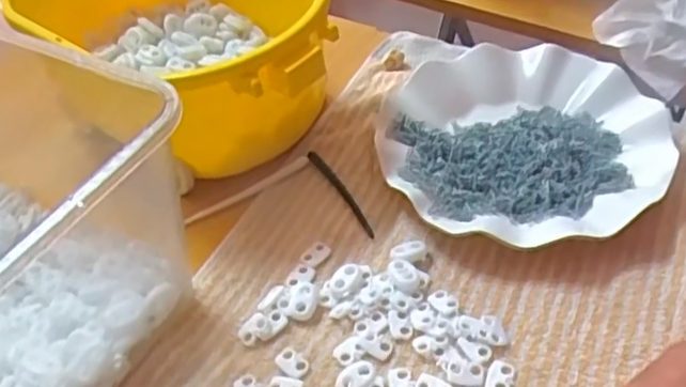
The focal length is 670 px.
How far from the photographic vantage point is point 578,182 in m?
0.407

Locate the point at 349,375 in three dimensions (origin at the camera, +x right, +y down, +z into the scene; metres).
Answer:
(0.004, 0.094, 0.344)

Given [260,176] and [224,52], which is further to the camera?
[224,52]

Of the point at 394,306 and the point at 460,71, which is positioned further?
the point at 460,71

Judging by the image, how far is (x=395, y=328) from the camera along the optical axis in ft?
1.197

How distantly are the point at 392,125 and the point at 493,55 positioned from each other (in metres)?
0.111

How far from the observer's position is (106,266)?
38.0cm

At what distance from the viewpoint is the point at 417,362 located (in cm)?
35.2

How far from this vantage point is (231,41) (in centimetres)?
51.8

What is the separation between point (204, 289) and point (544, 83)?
28.3 centimetres

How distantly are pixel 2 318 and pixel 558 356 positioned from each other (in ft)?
0.998

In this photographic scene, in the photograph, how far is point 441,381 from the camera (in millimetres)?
341

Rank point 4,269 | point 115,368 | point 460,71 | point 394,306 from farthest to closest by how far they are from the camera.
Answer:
point 460,71 → point 394,306 → point 115,368 → point 4,269

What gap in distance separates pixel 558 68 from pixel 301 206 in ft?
0.704

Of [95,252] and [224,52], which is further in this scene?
[224,52]

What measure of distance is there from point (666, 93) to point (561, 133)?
5.70 inches

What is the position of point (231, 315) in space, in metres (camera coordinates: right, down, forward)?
(-0.064, 0.070, 0.383)

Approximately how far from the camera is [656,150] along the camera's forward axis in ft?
1.377

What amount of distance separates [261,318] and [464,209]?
135 mm

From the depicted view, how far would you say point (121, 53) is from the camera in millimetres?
509

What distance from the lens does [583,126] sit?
0.451m

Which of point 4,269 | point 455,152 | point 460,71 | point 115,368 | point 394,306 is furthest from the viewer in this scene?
point 460,71

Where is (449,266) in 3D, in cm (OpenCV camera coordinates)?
(6.2, 4.3, 39.2)
